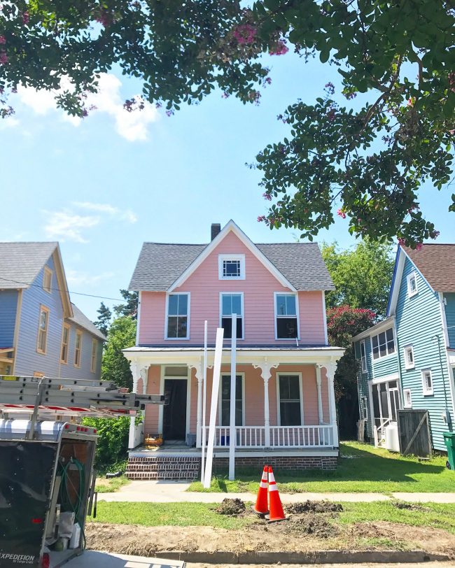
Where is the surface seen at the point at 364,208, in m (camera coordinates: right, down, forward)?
(2.36, -1.30, 8.01)

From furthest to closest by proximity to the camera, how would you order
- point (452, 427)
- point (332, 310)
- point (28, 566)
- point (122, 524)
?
point (332, 310)
point (452, 427)
point (122, 524)
point (28, 566)

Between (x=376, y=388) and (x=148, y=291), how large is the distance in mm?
12974

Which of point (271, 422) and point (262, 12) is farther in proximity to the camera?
point (271, 422)

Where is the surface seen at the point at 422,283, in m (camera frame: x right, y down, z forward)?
(7.58, -0.01, 18.08)

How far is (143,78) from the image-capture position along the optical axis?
6.39m

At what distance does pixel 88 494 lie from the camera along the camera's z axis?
17.5 feet

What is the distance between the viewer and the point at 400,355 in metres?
20.2

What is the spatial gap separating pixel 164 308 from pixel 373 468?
900 centimetres

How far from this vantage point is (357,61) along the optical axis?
15.6ft

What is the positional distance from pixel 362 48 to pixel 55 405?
455 centimetres

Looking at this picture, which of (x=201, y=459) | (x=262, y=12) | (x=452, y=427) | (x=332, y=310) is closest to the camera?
(x=262, y=12)

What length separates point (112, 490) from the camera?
36.1ft

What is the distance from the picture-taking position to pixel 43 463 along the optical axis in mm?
4039

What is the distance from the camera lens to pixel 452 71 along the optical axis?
4.43 metres

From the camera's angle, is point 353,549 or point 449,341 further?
point 449,341

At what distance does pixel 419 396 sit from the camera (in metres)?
18.2

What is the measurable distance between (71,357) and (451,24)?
23100 millimetres

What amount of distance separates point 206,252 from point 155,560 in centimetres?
1330

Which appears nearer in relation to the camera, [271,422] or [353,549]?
[353,549]

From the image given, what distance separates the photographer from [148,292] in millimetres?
17812

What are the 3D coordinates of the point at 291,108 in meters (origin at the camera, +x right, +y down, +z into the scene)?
(1.02, -2.81, 7.41)

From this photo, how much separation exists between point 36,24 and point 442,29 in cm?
530
